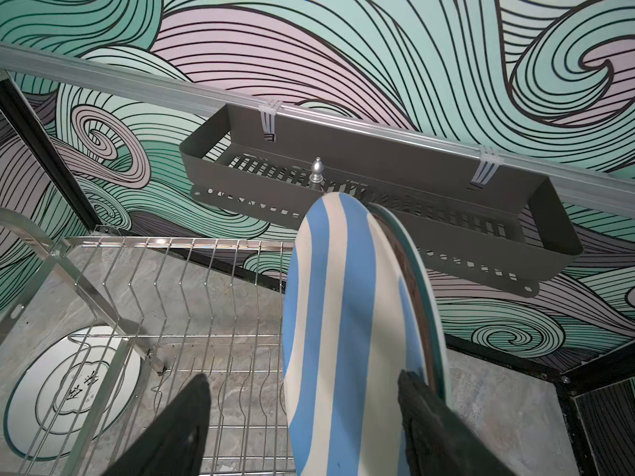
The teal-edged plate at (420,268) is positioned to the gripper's right.
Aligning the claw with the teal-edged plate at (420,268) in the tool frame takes 1.9 inches to the right and 1.0 inches up.
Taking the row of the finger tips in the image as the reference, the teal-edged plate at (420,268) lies above it.
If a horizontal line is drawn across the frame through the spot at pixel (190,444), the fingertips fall above it.
